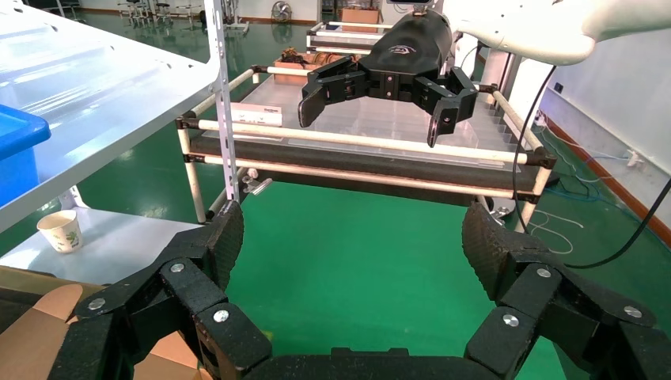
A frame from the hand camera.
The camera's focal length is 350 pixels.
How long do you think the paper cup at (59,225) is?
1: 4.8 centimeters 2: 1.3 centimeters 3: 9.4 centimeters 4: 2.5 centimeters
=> 3
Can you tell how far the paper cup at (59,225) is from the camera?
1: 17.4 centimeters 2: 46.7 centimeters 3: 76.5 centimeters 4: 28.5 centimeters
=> 3
